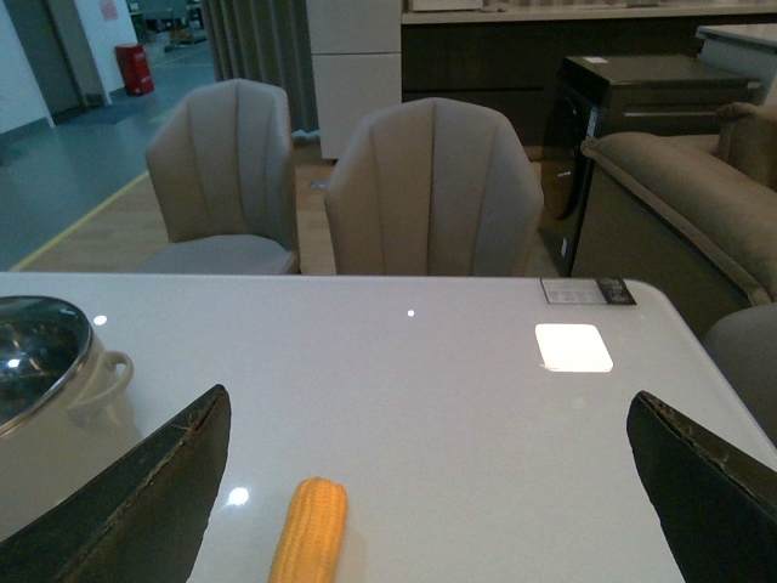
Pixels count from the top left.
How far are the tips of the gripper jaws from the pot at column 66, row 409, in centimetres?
41.0 centimetres.
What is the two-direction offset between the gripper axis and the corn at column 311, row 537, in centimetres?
Left 7.0 centimetres, down 28.6 centimetres.
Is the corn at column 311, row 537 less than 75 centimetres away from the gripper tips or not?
Yes.
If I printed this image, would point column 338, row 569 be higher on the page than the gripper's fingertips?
No.
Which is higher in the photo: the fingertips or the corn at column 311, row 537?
The fingertips.
